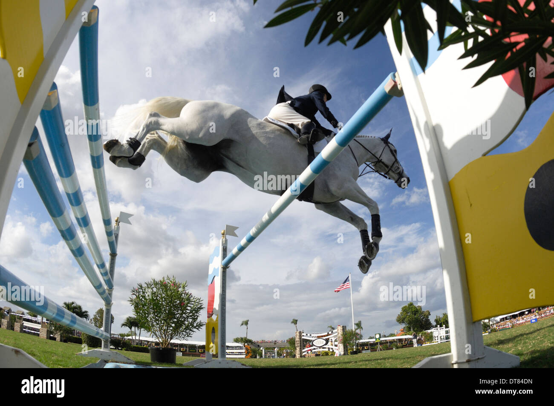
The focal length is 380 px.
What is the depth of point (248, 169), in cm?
382.1
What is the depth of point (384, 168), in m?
4.509
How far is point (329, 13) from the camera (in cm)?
131.2
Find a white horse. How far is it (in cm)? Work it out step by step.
Position in the image: (255, 156)
Endpoints: (128, 119), (403, 188)
Apparent size = sqrt((403 - 128)^2 + (188 - 119)^2) = 284 px
Real size ≈ 274.6 cm
Depth = focal length * real size / apparent size = 380 * 274.6 / 284 = 367.4 cm
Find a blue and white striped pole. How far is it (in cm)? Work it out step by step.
Position in the image: (95, 115)
Endpoints: (93, 5), (112, 253)
Apparent size = sqrt((112 - 93)^2 + (253 - 5)^2) = 249 px
Real size ≈ 194.4 cm
Depth = focal length * real size / apparent size = 380 * 194.4 / 249 = 296.7 cm
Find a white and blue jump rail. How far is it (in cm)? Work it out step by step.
Position in the image: (68, 176)
Endpoints: (52, 84), (108, 287)
Apparent size = sqrt((108 - 52)^2 + (287 - 84)^2) = 211 px
Real size ≈ 169.1 cm
Depth = focal length * real size / apparent size = 380 * 169.1 / 211 = 304.5 cm
